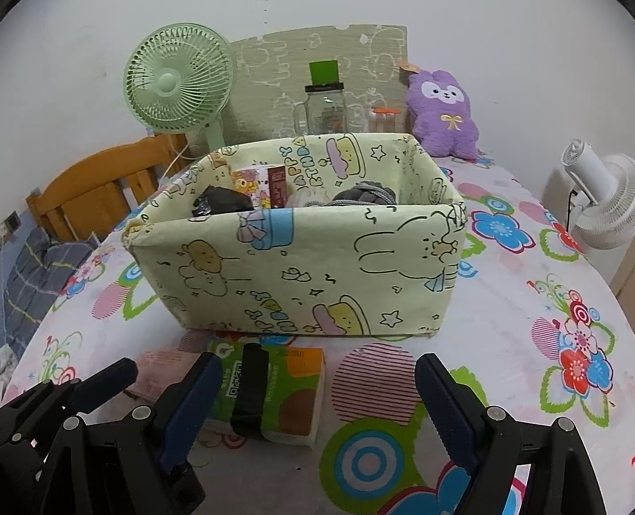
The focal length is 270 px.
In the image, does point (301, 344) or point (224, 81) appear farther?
point (224, 81)

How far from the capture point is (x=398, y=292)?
0.477 ft

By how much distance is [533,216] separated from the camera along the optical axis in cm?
28.2

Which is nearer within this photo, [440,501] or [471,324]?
[440,501]

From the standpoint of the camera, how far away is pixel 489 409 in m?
0.064

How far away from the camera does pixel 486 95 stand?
1.574 feet

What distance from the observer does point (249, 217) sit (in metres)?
0.123

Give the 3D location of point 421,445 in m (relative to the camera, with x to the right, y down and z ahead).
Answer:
(0.057, 0.101, 0.115)

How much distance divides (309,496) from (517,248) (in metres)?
0.288

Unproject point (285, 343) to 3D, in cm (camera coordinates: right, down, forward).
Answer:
(-2.2, 5.9, 18.1)

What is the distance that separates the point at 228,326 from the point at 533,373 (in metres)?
0.218

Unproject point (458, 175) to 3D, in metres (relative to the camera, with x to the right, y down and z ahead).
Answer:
(0.226, -0.137, 0.388)

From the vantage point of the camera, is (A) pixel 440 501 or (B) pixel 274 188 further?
(B) pixel 274 188

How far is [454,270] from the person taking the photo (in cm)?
13.2

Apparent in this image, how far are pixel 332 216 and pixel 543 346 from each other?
183 mm

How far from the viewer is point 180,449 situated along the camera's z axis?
0.211 feet

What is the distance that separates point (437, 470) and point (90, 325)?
33.4cm

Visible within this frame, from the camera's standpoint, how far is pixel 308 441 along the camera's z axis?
11.6cm

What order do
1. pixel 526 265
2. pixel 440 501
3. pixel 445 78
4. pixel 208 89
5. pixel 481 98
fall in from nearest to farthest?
pixel 440 501 → pixel 526 265 → pixel 208 89 → pixel 445 78 → pixel 481 98

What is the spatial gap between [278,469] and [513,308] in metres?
0.206

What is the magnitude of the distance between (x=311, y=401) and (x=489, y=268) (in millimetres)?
195

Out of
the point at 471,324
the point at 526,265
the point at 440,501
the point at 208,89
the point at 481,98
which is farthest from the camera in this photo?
the point at 481,98

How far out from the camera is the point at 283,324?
0.172 metres
